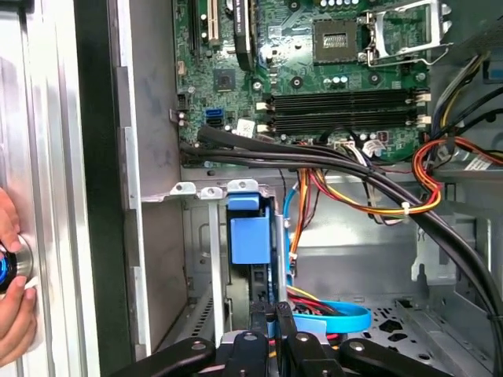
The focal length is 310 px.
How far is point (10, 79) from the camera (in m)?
0.345
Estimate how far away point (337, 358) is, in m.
0.104
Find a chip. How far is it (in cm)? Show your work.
Position in the image: (334, 35)
Edge pixels: (313, 42), (357, 42)
Size in pixels = 357 - 313 = 44 px
True size ≈ 4.2 cm
Depth = focal length · true size / size in pixels = 310 · 4.2 / 44 = 29.6 cm
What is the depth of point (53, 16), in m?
0.335
